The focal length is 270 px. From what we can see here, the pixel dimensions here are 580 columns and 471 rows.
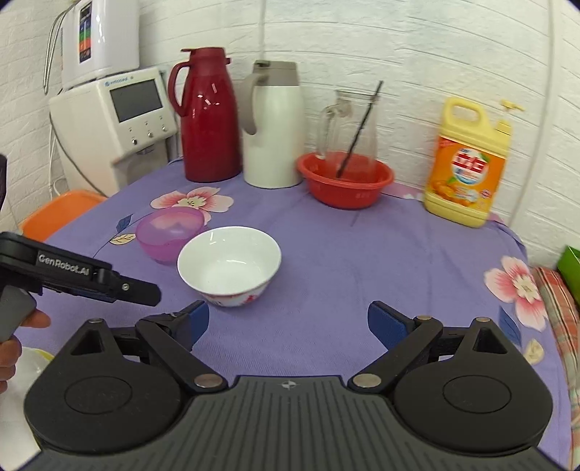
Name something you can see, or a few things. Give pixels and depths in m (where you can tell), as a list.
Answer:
- yellow detergent bottle (467,163): 0.405 m
- purple flowered tablecloth (362,261): 0.372 m
- translucent purple bowl (170,232): 0.402 m
- glass jug (348,123)
- orange tray (61,210): 0.660 m
- water dispenser (112,123)

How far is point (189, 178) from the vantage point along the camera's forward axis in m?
0.588

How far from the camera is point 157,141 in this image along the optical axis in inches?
26.32

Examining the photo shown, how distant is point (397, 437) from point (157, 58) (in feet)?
3.068

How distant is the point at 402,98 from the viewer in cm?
48.8

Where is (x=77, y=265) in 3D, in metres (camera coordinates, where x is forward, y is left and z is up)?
(0.125, 0.129, -0.017)

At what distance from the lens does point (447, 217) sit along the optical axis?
0.476 meters

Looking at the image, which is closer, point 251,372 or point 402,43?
point 251,372

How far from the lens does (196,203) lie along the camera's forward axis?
0.484 m

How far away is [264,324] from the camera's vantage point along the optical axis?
0.921ft

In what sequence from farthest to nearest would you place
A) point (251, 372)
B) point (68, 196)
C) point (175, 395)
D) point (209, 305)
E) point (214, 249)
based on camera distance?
point (68, 196) > point (214, 249) > point (209, 305) > point (251, 372) > point (175, 395)

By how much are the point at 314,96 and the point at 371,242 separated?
14.55 inches

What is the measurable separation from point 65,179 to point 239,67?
81.2 centimetres

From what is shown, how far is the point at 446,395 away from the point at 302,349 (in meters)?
0.226

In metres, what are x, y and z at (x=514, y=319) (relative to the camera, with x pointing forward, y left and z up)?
(0.265, -0.308, -0.114)

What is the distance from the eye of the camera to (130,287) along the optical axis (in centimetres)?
16.6

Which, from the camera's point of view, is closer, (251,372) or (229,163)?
(251,372)

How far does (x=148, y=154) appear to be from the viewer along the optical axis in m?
0.714
